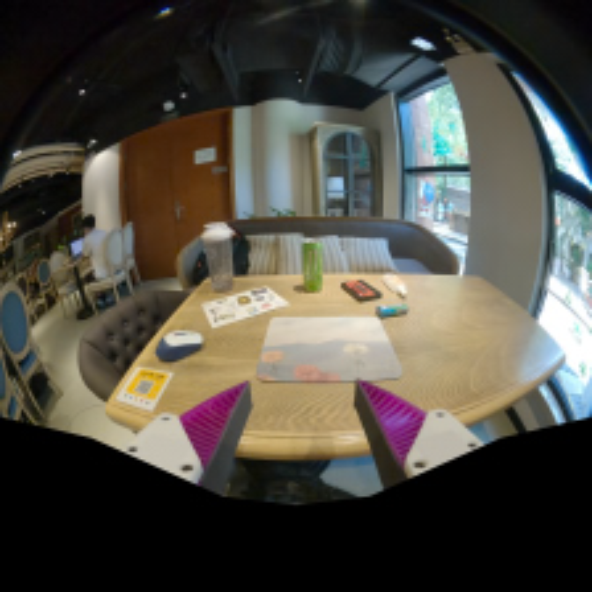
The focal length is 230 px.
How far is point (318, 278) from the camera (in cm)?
67.9
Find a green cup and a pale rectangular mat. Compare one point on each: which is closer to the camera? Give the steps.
Green cup: at (310, 265), depth: about 66.1 cm
Pale rectangular mat: at (331, 347), depth: about 44.4 cm
Depths: 44.4 < 66.1
Answer: pale rectangular mat
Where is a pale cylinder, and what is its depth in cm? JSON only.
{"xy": [218, 255], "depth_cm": 66.1}
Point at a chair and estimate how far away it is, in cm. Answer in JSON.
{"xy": [120, 331], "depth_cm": 68.9}
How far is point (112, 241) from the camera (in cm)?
195.7
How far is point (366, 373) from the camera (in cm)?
37.2
